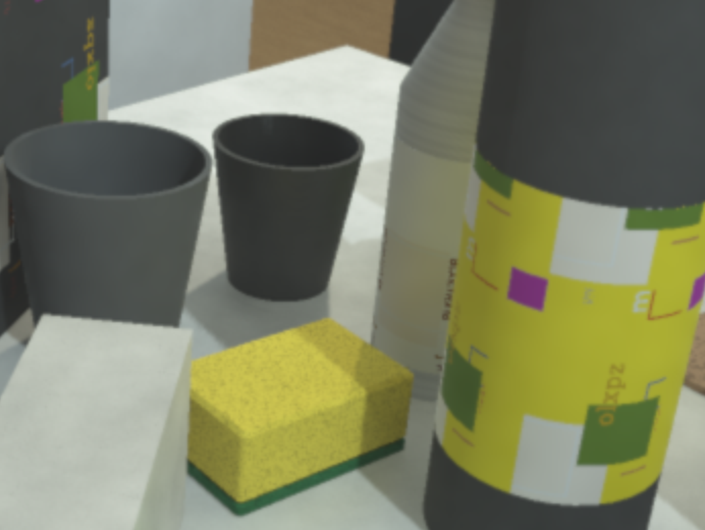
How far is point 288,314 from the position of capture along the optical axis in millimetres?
668

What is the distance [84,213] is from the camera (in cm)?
54.9

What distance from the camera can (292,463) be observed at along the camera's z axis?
0.525 metres

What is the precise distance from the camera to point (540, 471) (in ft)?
1.553

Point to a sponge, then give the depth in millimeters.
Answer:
(292, 414), 516 millimeters

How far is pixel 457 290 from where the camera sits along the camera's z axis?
19.05 inches

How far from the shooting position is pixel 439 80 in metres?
0.552

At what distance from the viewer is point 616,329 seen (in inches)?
17.60

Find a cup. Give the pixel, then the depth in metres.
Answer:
(284, 204), 0.646 metres
